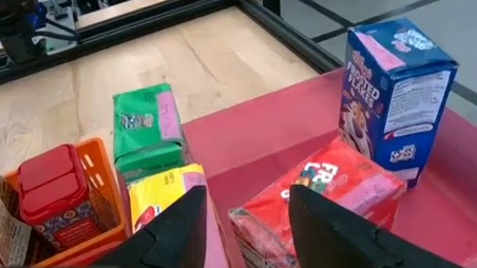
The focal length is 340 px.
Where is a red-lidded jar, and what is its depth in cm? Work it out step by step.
Pixel: (65, 208)
Edge pixels: (21, 218), (87, 185)
Size in pixels = √((87 − 21)² + (218 − 185)²) = 74 px
Physical size ≈ 4.8 cm
Distance = focal length × physical size ÷ size in pixels = 340 × 4.8 ÷ 74 = 22.1 cm
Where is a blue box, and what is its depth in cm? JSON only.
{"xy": [400, 70], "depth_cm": 20.7}
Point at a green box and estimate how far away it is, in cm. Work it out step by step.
Pixel: (150, 152)
Edge pixels: (114, 140), (180, 124)
Size in pixels = √((180 − 114)² + (140 − 124)²) = 68 px
Physical size ≈ 4.1 cm
Distance = focal length × physical size ÷ size in pixels = 340 × 4.1 ÷ 68 = 20.5 cm
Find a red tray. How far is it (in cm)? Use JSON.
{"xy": [473, 211], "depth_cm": 25.7}
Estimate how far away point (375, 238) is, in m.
0.068
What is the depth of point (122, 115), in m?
0.224
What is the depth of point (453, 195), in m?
0.269
